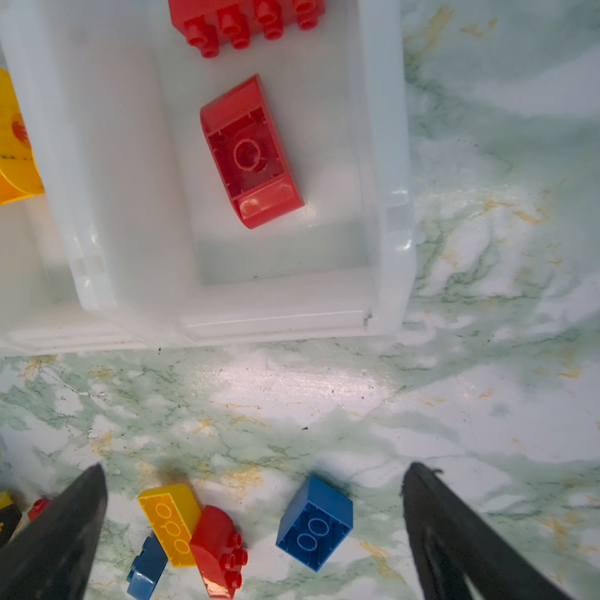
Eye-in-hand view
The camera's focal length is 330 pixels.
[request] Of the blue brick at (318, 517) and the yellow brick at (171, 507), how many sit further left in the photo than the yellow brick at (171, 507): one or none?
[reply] none
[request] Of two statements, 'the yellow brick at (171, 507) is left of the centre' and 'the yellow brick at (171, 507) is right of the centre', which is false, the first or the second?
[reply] the second
